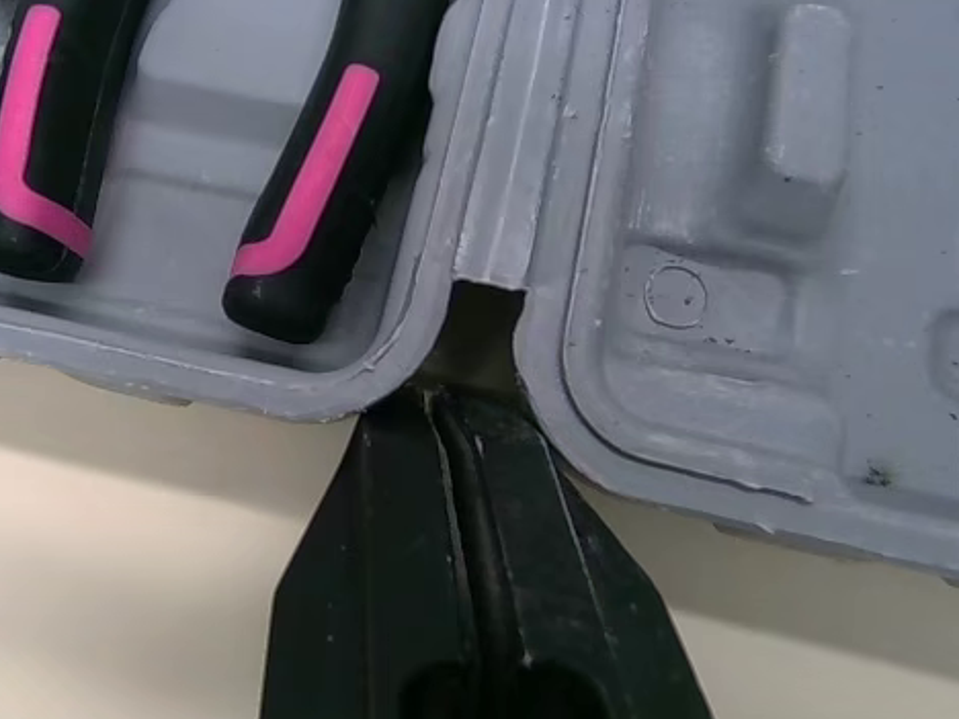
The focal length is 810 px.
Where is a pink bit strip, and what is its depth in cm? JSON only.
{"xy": [265, 259], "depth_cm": 8.7}
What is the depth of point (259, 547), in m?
0.101
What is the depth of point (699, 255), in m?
0.101
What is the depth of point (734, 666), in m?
0.095
